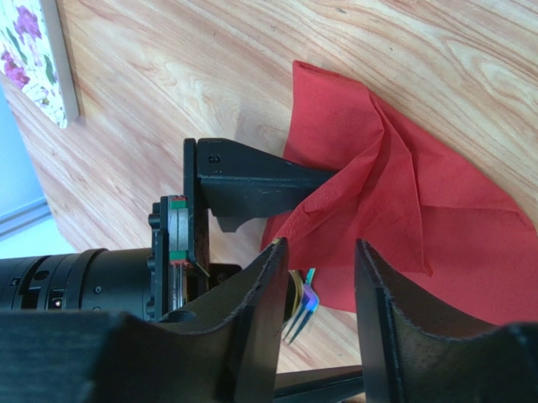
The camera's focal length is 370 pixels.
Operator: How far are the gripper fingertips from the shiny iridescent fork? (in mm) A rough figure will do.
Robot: approximately 135 mm
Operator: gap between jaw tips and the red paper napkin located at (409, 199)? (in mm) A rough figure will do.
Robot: approximately 51 mm
